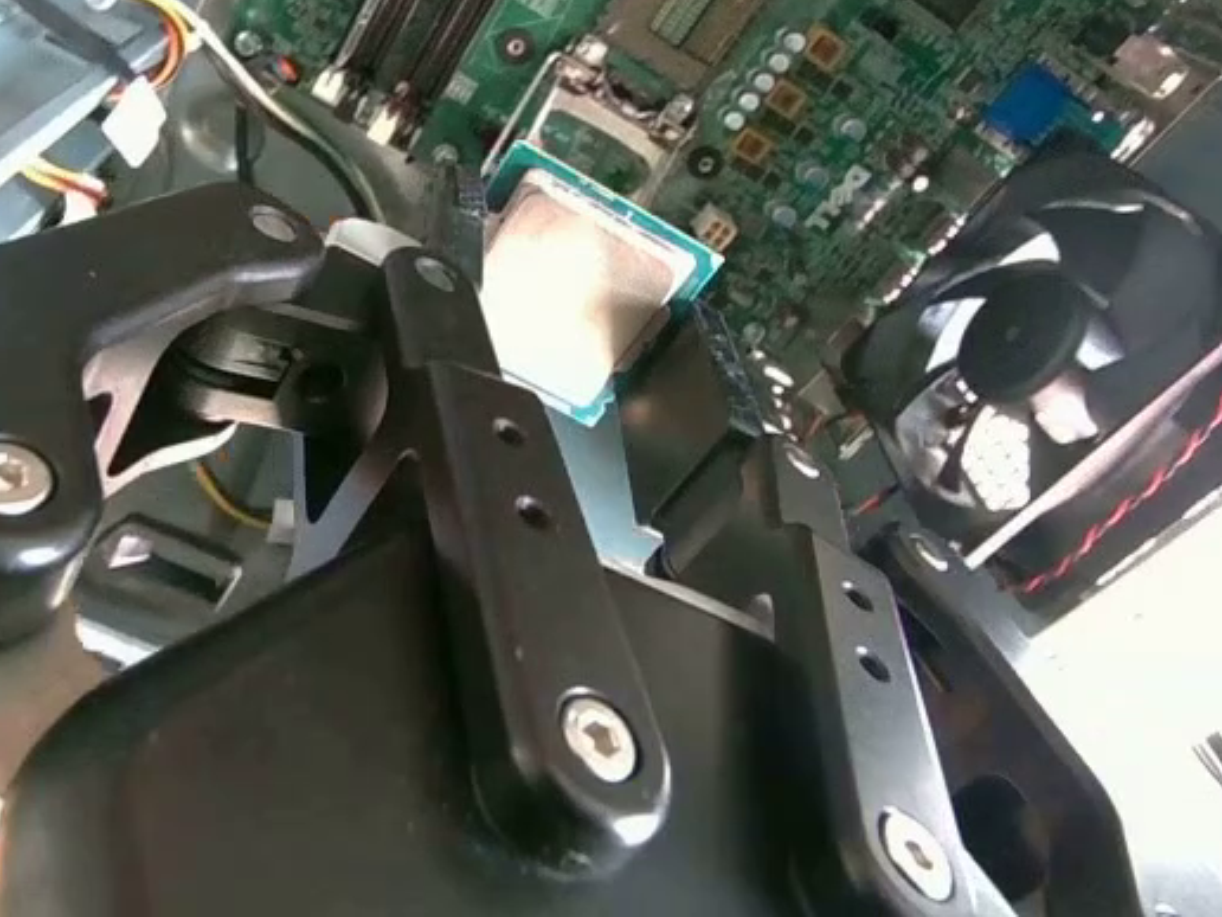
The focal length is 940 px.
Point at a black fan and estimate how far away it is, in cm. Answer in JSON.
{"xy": [1033, 370], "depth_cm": 22.6}
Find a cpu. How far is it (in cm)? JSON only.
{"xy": [569, 285], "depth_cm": 14.9}
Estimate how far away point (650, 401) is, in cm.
14.9
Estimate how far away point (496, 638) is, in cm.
6.8
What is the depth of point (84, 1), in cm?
28.3
